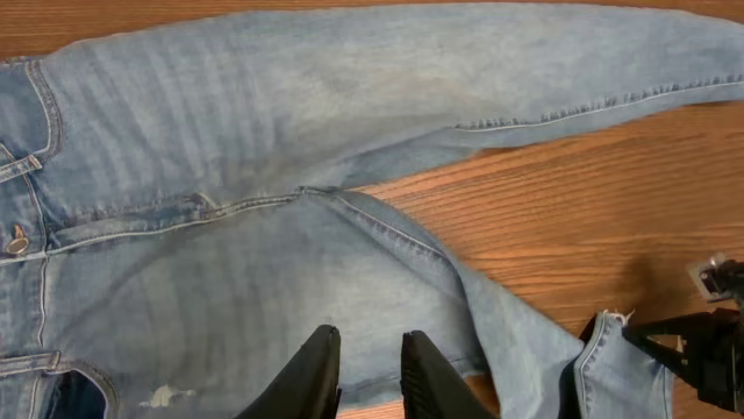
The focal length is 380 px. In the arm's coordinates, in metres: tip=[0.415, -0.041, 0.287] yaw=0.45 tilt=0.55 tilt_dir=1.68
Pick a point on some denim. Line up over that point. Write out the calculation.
Denim: at (198, 132)
Going straight down, the gripper lands at: (313, 260)
Offset right in the image ≈ -0.113 m
Offset up in the image ≈ 0.125 m
Image right, in the arm's axes = (cos(yaw), sin(yaw)) = (cos(0.45), sin(0.45)) = (0.900, 0.435)
Image up, in the arm's axes = (-sin(yaw), cos(yaw)) = (-0.435, 0.900)
Move = offset right · image right + offset up · image up = -0.113 · (0.900, 0.435) + 0.125 · (-0.435, 0.900) = (-0.156, 0.063) m
New position = tip + move = (0.415, -0.041) + (-0.156, 0.063) = (0.259, 0.022) m
Length of the move = √((-0.156)² + 0.063²) = 0.168 m
Lined up before moving (within 0.02 m)? 0.168 ≥ 0.02, so no
